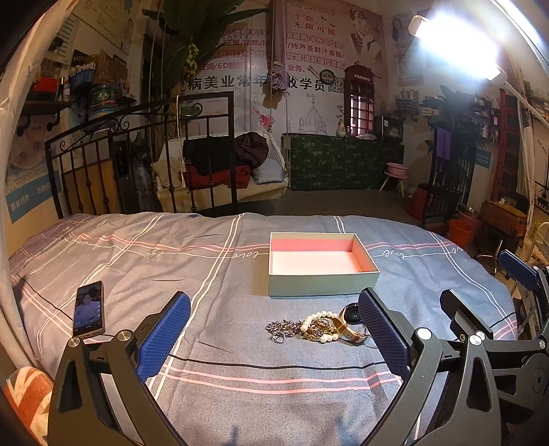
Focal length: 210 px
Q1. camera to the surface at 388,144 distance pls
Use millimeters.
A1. 2698

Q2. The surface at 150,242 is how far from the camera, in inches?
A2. 21.5

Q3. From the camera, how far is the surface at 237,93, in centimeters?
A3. 235.2

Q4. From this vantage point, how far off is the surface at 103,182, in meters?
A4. 0.911

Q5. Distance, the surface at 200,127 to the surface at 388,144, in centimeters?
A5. 274.7

